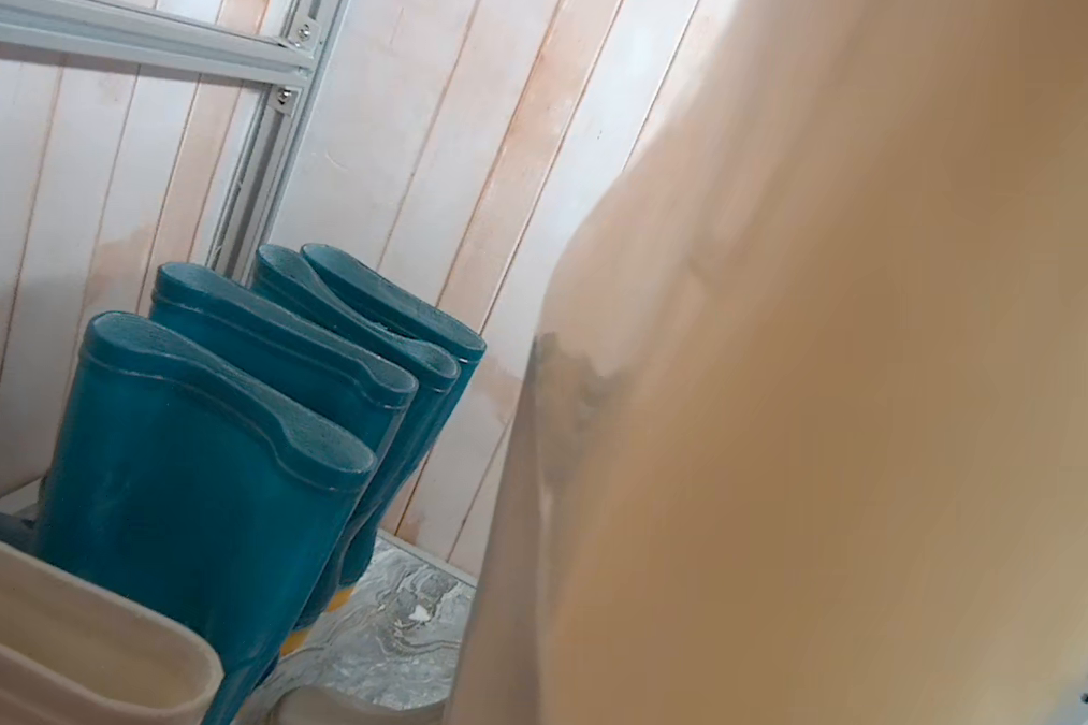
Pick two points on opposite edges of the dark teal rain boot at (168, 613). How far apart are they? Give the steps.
Actual size: about 12.9 cm
Edges: (38, 541), (267, 668)
Size in pixels = sqrt((267 - 38)^2 + (668 - 541)^2) = 262 px
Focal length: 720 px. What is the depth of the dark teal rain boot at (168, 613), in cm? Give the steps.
Distance = focal length * actual size / size in pixels = 720 * 12.9 / 262 = 35.5 cm
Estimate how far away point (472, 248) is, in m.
0.758
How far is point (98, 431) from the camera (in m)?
0.355
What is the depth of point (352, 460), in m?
0.374
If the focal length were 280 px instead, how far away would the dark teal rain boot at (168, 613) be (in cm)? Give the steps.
Distance = focal length * actual size / size in pixels = 280 * 12.9 / 262 = 13.8 cm
